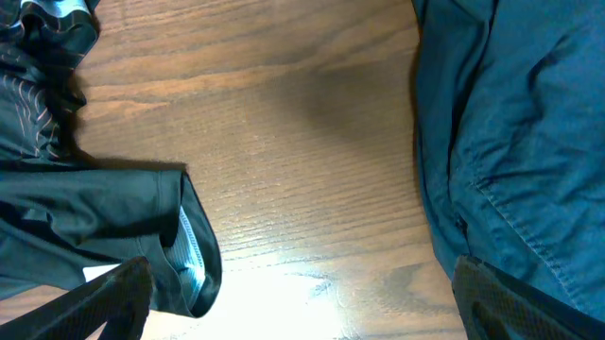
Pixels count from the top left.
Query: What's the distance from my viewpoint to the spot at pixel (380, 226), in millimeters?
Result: approx. 262 mm
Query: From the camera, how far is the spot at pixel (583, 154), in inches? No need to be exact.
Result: approx. 9 in
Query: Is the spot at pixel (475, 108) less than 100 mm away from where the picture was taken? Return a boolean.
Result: false
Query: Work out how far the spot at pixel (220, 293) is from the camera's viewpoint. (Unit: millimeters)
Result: approx. 262 mm
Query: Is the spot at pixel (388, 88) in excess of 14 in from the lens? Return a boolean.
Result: false
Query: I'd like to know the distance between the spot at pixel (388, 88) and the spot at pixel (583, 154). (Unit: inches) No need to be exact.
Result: approx. 6 in
